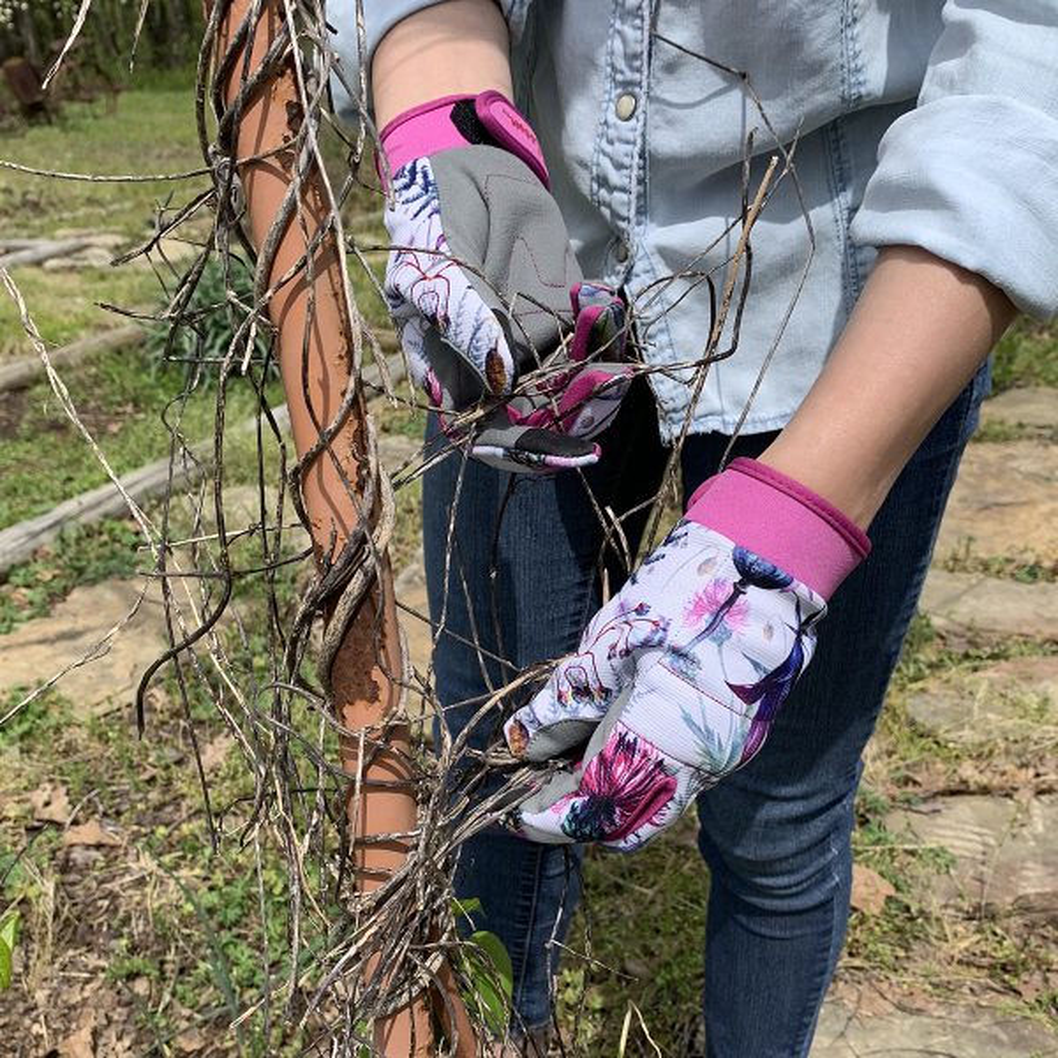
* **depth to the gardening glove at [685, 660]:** 0.849 m.
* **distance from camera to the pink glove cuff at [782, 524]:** 0.858 m.
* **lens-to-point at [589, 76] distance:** 1.009 m.
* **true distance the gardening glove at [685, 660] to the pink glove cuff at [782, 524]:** 0.077 m.
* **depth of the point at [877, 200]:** 0.883 m.
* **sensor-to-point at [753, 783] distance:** 1.065 m.
